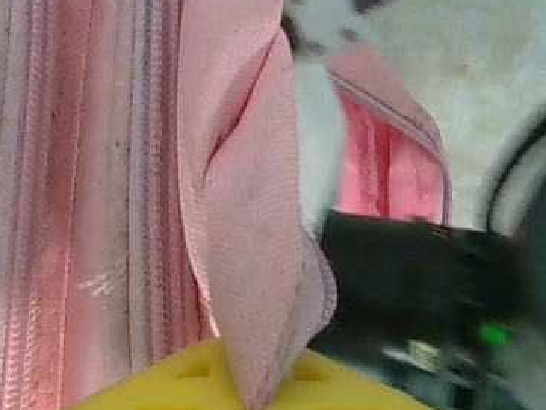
[request] Need the farther of the point at (x=472, y=120) and the point at (x=393, y=351) from the camera.
[reply] the point at (x=472, y=120)
[request] Less than 4 cm between the lens and the point at (x=112, y=392)? (yes/no)
[reply] no
[request] How do the point at (x=484, y=377) and the point at (x=280, y=300) compare, which is closer to the camera?
[reply] the point at (x=280, y=300)
[request] What is the depth value of the point at (x=474, y=241), in cm?
[reply] 17.4 cm
